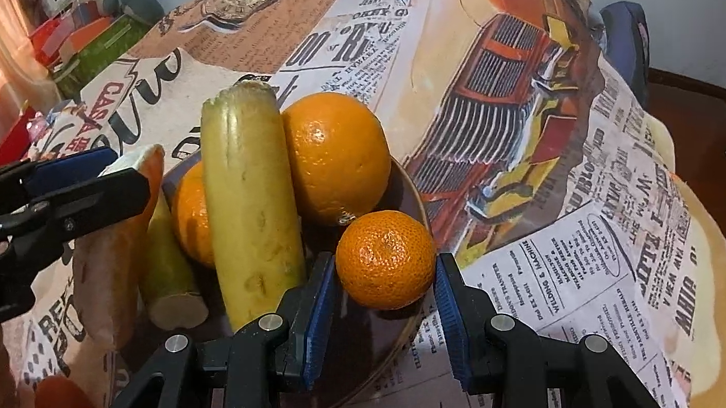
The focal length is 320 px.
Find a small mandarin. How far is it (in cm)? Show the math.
Pixel: (385, 259)
Edges: (335, 260), (435, 260)
Apparent span = 435 - 335 = 100 px
Physical span ~ 3.5 cm
Depth = focal length * physical span / apparent span = 320 * 3.5 / 100 = 11.2 cm
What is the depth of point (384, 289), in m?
0.102
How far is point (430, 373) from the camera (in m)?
0.117
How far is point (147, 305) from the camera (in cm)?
11.4
